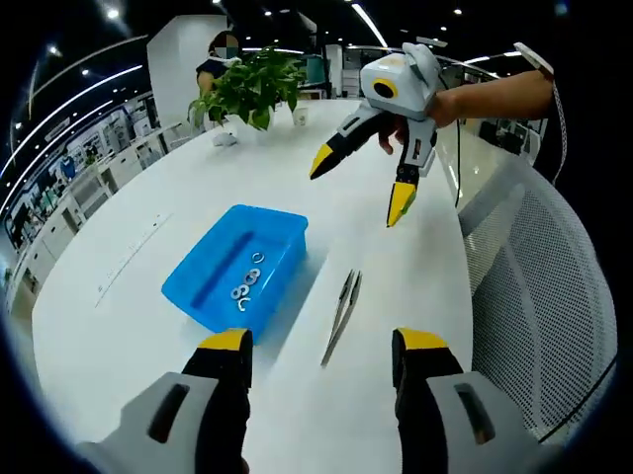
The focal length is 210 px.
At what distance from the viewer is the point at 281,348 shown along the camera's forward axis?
19.2cm

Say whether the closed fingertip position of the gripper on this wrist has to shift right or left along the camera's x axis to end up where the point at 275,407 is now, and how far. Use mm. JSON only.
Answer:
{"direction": "left", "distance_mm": 46}

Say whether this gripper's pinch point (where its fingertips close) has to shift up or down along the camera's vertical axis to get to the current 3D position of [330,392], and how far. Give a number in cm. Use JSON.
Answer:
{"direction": "down", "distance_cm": 8.6}

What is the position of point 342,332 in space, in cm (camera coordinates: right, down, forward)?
(2.3, 9.9, 20.3)

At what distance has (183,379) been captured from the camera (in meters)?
0.05

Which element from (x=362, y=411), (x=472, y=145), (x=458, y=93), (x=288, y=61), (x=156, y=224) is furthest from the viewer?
(x=472, y=145)

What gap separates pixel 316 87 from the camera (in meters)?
1.49

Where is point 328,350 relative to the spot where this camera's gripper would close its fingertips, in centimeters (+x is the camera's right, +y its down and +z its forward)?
(0.5, 5.4, 7.3)

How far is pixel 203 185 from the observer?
18.17 inches

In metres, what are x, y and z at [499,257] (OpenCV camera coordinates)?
(0.286, 0.030, 0.242)

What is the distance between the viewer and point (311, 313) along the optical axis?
0.724 feet

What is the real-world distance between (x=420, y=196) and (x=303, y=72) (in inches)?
21.92

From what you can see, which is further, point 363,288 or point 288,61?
point 288,61

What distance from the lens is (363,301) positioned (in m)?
0.23

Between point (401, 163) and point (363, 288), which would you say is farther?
point (363, 288)

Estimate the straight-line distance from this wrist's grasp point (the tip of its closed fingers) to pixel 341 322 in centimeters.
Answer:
10.3

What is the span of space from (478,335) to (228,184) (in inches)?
22.83

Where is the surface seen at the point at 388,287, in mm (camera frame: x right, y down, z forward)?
(81, 60, 238)

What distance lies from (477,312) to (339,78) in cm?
668.0

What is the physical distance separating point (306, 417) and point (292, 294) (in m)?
0.14

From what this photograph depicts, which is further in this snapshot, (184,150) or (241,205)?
(184,150)

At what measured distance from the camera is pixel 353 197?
375mm

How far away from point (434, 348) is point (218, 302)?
0.777ft

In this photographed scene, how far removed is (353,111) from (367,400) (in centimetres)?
124.0

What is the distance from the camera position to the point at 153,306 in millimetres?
219

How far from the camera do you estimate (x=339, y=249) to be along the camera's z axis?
28.7 cm

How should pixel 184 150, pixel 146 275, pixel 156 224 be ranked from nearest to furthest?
1. pixel 146 275
2. pixel 156 224
3. pixel 184 150
